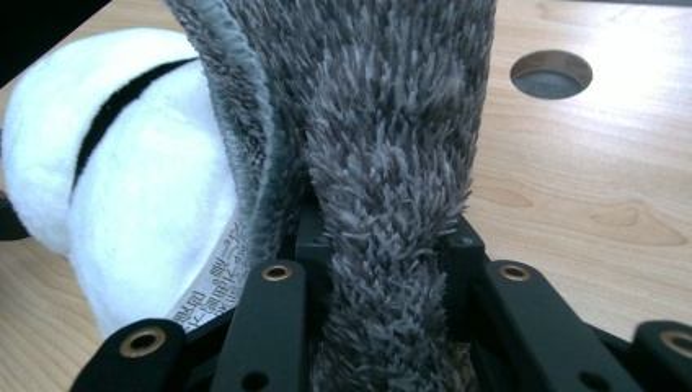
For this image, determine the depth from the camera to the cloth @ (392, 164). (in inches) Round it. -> The depth is 3 in.
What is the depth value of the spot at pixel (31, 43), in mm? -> I'd say 450 mm.
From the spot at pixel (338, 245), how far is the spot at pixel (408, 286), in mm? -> I get 17 mm.
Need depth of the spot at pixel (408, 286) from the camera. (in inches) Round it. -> Depth: 3 in.
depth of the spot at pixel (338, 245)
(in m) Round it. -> 0.08 m from the camera.
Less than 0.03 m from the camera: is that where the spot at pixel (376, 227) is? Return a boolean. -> False
